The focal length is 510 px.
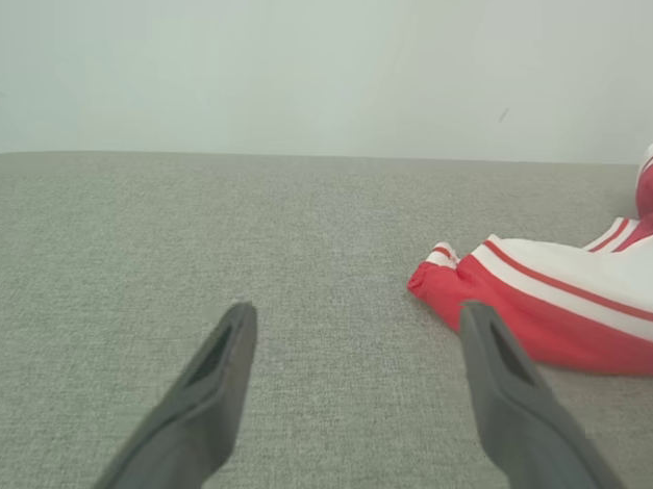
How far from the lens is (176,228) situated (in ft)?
1.036

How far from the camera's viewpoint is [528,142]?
0.629 metres

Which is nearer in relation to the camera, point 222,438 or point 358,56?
point 222,438

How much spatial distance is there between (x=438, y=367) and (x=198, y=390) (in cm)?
15.7

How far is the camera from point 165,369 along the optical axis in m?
0.216

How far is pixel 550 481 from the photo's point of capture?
0.212ft

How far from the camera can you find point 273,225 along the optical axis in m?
0.322

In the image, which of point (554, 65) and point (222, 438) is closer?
point (222, 438)

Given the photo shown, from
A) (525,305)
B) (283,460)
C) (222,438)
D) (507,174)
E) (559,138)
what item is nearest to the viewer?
(222,438)

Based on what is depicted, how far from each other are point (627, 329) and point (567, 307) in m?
0.026

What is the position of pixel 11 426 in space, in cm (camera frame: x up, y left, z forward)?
(-7.1, 12.4, 19.3)

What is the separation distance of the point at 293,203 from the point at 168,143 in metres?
0.316

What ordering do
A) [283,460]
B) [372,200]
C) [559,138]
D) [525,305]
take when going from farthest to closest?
[559,138], [372,200], [525,305], [283,460]

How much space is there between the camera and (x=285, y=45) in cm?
57.2

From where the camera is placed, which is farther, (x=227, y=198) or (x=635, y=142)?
(x=635, y=142)

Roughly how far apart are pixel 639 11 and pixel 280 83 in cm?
41.1

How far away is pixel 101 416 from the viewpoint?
196 millimetres

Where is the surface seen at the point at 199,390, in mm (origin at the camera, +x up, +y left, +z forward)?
(-24, 21, 81)

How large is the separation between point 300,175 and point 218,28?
255 millimetres

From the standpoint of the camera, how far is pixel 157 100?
1.940 ft

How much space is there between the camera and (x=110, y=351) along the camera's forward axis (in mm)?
225

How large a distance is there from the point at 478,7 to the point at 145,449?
1.967 feet

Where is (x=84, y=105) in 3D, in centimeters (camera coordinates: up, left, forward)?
(15.4, 26.9, 59.0)
